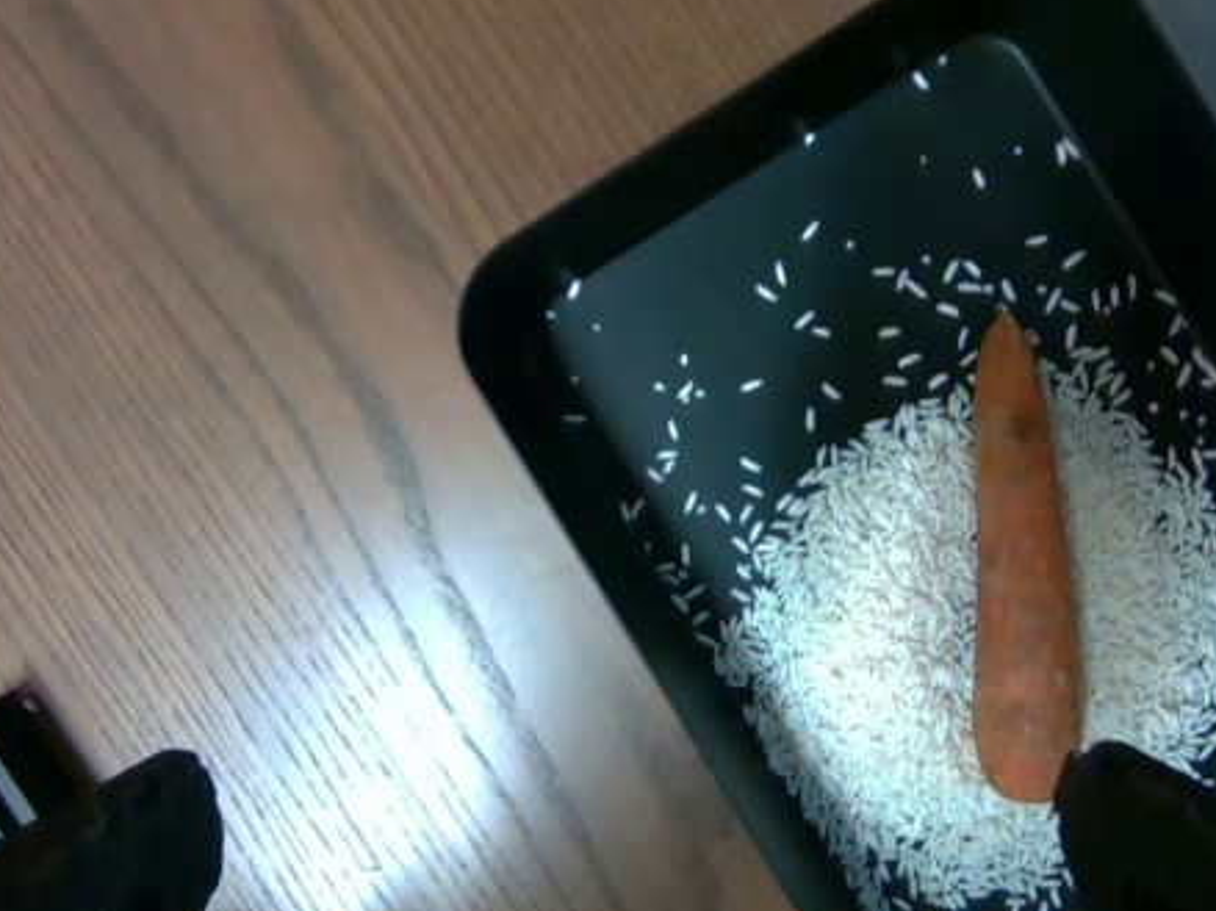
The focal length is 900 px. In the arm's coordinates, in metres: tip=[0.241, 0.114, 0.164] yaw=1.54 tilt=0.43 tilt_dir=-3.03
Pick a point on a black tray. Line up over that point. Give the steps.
Black tray: at (671, 294)
Where the gripper would land: (667, 576)
Gap right in the image ≈ 0.001 m
Gap up in the image ≈ 0.081 m
Image right, in the arm's axes = (cos(yaw), sin(yaw)) = (cos(1.54), sin(1.54)) = (0.031, 1.000)
Image up, in the arm's axes = (-sin(yaw), cos(yaw)) = (-1.000, 0.031)
Move = gap right × image right + gap up × image up = 0.001 × (0.031, 1.000) + 0.081 × (-1.000, 0.031) = (-0.081, 0.004) m
Goal = tip + move = (0.241, 0.114) + (-0.081, 0.004) = (0.160, 0.118) m
Length of the move = √((-0.081)² + 0.004²) = 0.081 m
Already lined up (within 0.02 m)? 0.081 ≥ 0.02, so no
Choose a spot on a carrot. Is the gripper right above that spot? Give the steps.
Carrot: at (1029, 646)
Where the gripper would land: (667, 576)
Gap right in the image ≈ 0.094 m
Gap up in the image ≈ -0.013 m
Image right, in the arm's axes = (cos(yaw), sin(yaw)) = (cos(1.54), sin(1.54)) = (0.031, 1.000)
Image up, in the arm's axes = (-sin(yaw), cos(yaw)) = (-1.000, 0.031)
Move = gap right × image right + gap up × image up = 0.094 × (0.031, 1.000) + (-0.013) × (-1.000, 0.031) = (0.016, 0.094) m
Goal = tip + move = (0.241, 0.114) + (0.016, 0.094) = (0.257, 0.208) m
Length of the move = √(0.016² + 0.094²) = 0.095 m
Lined up (within 0.02 m)? 0.095 ≥ 0.02, so no
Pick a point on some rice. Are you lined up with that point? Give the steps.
Rice: at (851, 643)
Where the gripper would land: (667, 576)
Gap right in the image ≈ 0.054 m
Gap up in the image ≈ -0.018 m
Image right, in the arm's axes = (cos(yaw), sin(yaw)) = (cos(1.54), sin(1.54)) = (0.031, 1.000)
Image up, in the arm's axes = (-sin(yaw), cos(yaw)) = (-1.000, 0.031)
Move = gap right × image right + gap up × image up = 0.054 × (0.031, 1.000) + (-0.018) × (-1.000, 0.031) = (0.020, 0.053) m
Goal = tip + move = (0.241, 0.114) + (0.020, 0.053) = (0.261, 0.167) m
Length of the move = √(0.020² + 0.053²) = 0.057 m
Lined up (within 0.02 m)? 0.057 ≥ 0.02, so no
